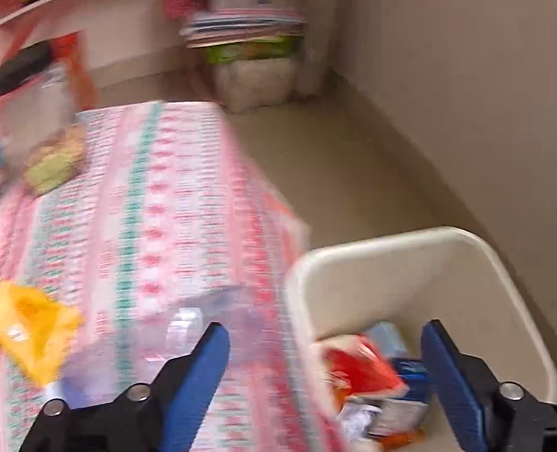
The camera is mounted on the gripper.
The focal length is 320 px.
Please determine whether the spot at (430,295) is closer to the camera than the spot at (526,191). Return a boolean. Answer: True
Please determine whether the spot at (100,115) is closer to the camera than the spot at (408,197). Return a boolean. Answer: True
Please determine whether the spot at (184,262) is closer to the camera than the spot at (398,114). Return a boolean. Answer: True
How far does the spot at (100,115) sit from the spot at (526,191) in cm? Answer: 70.7 centimeters.
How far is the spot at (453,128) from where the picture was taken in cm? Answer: 57.0 centimeters.
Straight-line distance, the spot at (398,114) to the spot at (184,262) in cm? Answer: 65.5 centimeters.
